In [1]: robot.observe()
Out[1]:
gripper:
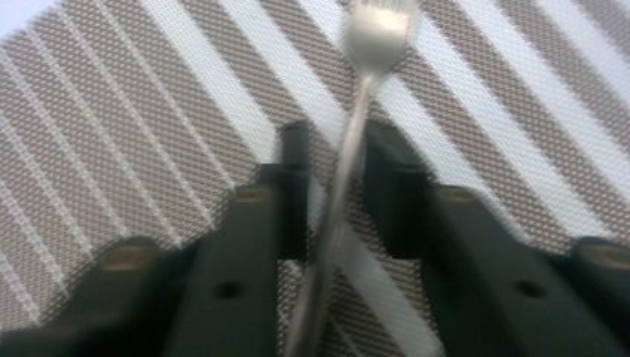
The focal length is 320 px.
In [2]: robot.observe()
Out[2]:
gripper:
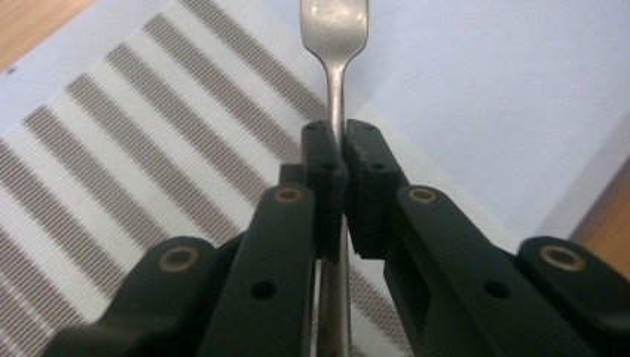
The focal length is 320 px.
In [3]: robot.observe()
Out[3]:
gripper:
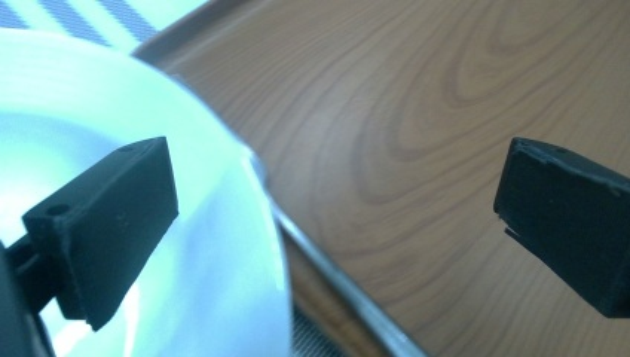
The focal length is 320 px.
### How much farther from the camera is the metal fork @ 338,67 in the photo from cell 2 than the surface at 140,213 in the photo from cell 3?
0.046 metres.

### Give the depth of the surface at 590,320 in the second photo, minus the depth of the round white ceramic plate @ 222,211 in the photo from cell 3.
-0.063 metres.

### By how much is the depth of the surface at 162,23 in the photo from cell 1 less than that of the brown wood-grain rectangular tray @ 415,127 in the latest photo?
0.052 metres.

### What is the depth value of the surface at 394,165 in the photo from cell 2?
0.085 metres.

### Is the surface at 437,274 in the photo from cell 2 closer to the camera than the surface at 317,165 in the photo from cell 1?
Yep.

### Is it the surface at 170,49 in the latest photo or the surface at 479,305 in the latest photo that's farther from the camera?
The surface at 170,49 in the latest photo.

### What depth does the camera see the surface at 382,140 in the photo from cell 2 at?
0.098 metres.

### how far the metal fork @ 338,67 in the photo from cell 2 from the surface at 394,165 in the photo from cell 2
0.051 metres.

